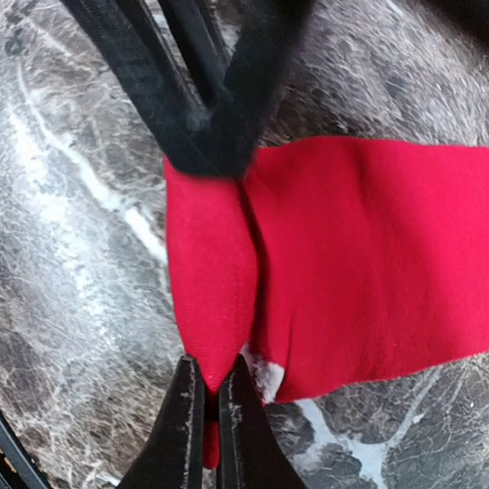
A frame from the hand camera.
Operator: How far are you from the red fabric sock? Measure from the fingertips. In m, please.
Robot: The gap from the gripper tips to the red fabric sock is around 0.058 metres.
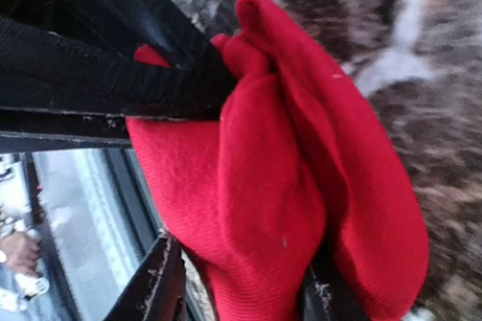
Operator: How far are you from the red fabric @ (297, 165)? Measure from the fingertips. In m, please.
Robot: The gap from the gripper tips to the red fabric is around 0.027 metres.
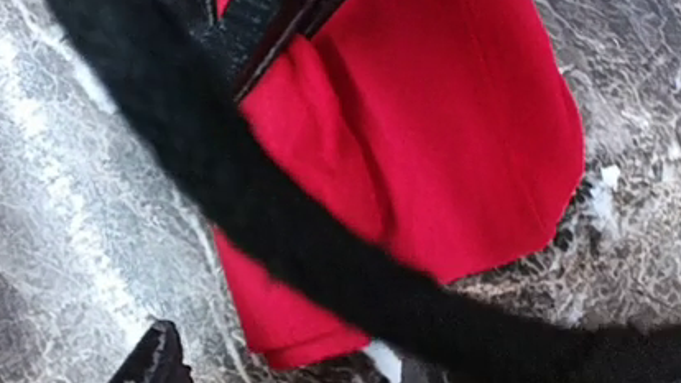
Operator: How far are you from the red fabric sock? Measure from the fingertips. In m, please.
Robot: The gap from the gripper tips to the red fabric sock is around 0.068 metres.
